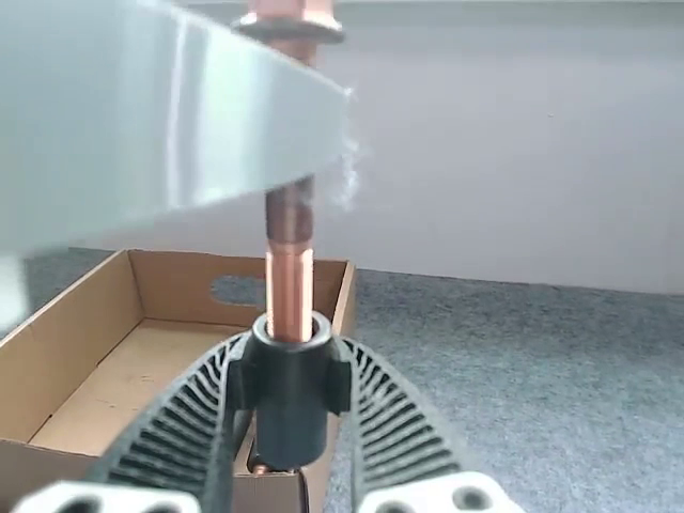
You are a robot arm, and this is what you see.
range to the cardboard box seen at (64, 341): 320 mm.
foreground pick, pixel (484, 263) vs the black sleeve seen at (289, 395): The black sleeve seen at (289, 395).
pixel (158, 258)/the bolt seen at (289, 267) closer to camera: The bolt seen at (289, 267).
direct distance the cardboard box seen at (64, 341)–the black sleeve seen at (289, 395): 268 mm.
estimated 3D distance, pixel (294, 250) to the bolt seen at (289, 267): 4 mm.
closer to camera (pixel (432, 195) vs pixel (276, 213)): Pixel (276, 213).
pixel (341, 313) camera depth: 294 mm.
